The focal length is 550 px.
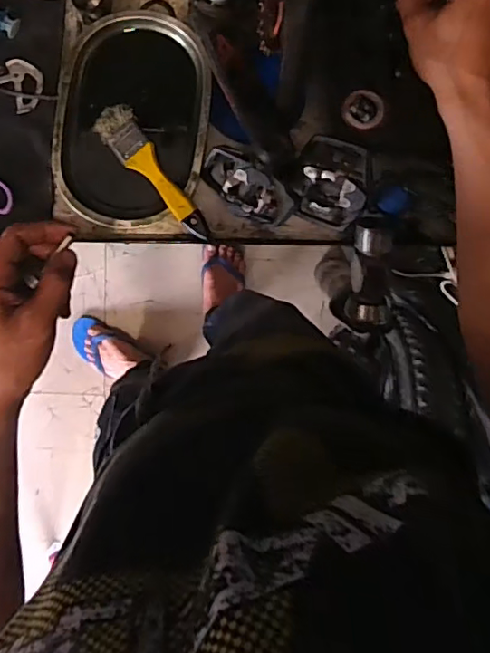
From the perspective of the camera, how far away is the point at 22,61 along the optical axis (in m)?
0.51

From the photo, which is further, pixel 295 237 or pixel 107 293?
pixel 107 293

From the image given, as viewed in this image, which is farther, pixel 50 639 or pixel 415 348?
pixel 415 348

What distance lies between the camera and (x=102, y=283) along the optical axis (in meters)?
1.42

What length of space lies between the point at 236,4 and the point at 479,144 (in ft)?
0.85

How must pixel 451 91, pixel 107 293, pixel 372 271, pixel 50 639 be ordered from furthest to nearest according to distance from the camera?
pixel 107 293 > pixel 372 271 > pixel 451 91 > pixel 50 639

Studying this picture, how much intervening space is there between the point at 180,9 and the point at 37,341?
378 mm

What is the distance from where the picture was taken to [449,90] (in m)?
0.43

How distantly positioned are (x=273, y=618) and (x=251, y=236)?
384 millimetres

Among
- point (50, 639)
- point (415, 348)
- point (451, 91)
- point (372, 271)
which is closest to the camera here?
point (50, 639)

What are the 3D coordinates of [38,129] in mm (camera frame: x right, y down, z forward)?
(-221, -210, 532)

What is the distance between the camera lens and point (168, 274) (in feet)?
4.64

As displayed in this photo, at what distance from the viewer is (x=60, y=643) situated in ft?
0.92

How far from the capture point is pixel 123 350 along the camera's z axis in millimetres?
1398

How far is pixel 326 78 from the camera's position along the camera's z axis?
53.9cm

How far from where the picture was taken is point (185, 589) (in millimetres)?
307

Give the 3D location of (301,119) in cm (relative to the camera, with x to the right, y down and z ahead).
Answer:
(6.0, -22.0, 55.5)

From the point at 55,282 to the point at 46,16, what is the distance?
32.0 cm

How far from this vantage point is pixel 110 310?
4.717ft

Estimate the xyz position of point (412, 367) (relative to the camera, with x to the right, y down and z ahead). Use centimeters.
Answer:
(25.7, 4.3, 98.4)

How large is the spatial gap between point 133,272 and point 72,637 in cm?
117.1

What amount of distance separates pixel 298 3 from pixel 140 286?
1.04 metres

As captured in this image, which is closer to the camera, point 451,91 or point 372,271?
point 451,91
